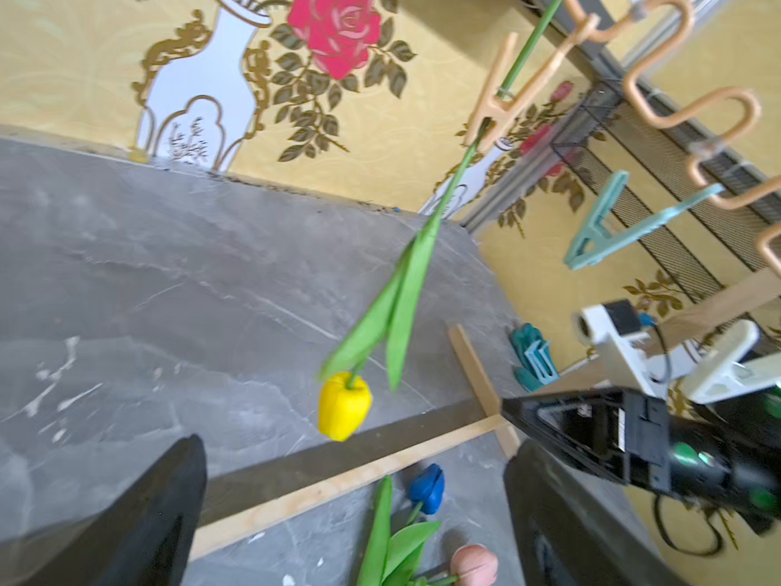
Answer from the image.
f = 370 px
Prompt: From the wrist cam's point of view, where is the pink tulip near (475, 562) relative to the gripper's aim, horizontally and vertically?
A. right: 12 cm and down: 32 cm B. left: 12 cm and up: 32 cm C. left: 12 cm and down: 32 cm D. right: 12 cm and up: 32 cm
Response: A

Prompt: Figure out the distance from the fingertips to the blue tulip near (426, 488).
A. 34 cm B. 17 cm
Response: A

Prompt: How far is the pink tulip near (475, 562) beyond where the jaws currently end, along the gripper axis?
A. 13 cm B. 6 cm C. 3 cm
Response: A

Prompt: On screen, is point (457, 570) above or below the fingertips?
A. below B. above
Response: A

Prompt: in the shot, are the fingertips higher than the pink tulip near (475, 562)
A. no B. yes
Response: B

